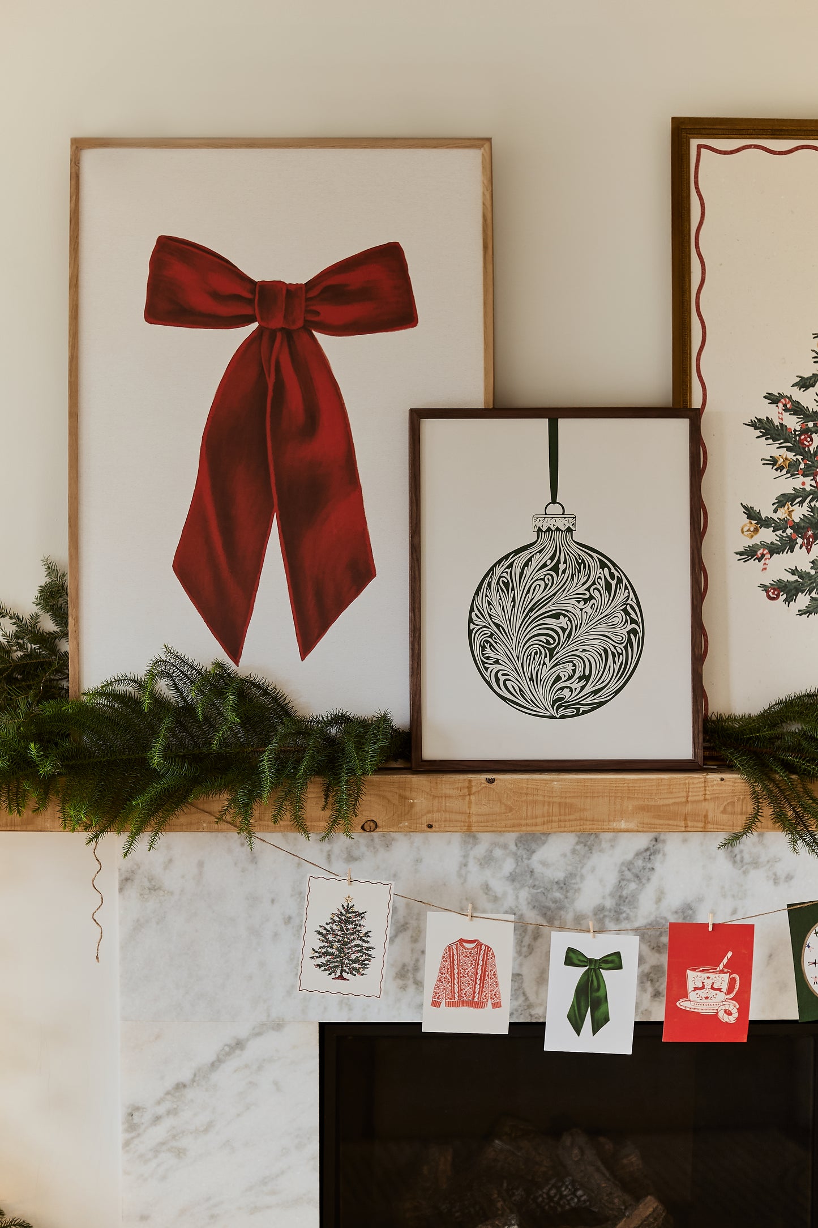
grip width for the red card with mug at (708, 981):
0.10 m
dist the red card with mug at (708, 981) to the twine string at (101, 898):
0.75 m
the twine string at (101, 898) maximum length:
0.15 m
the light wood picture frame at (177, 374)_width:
0.51 m
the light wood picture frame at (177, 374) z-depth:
1.24 m
